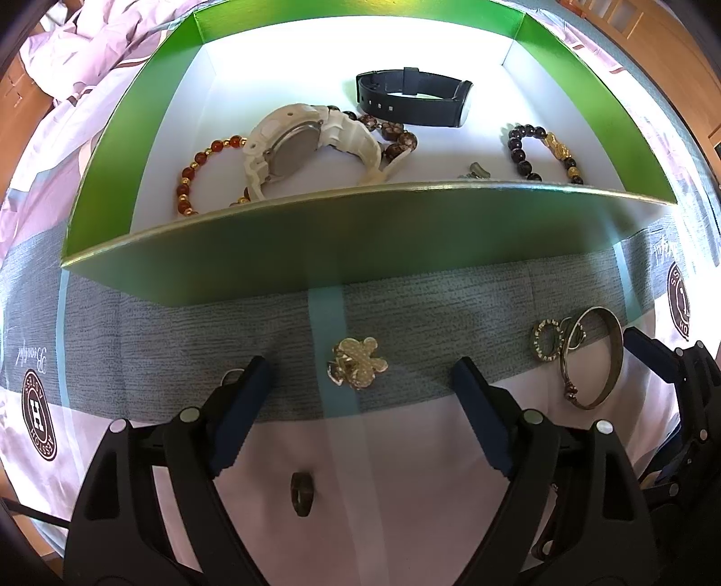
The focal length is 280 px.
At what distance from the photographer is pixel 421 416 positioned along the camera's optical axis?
0.363 ft

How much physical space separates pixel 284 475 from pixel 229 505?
0.04 m

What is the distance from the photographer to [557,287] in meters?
0.13

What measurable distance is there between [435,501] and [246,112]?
0.829 feet

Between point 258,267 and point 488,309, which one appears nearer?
point 258,267

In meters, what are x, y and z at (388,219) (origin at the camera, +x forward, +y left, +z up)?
(0.066, -0.007, 0.017)

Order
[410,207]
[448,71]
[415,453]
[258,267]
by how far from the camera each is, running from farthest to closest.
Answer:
[448,71] > [415,453] > [258,267] > [410,207]

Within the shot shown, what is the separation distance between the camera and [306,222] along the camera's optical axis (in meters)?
0.06

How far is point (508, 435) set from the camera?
0.07 meters

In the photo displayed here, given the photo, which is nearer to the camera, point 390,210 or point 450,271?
point 390,210

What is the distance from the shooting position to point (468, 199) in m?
0.06

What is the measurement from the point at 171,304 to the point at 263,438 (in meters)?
0.08

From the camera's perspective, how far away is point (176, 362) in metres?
0.11

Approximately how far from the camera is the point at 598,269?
0.13 metres

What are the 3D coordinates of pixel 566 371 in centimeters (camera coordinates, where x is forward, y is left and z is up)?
(11.5, -11.2, -4.6)

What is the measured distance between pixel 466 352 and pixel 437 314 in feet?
0.07

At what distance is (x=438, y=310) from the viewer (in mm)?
122

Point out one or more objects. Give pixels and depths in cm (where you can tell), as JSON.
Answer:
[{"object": "white watch", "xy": [298, 149], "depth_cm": 11.8}, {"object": "green box", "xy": [343, 239], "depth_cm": 7.4}, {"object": "black band", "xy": [415, 99]}, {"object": "red bead bracelet", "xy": [198, 180]}, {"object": "dark bead bracelet", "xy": [541, 149]}, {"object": "small silver ring", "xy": [232, 375]}]
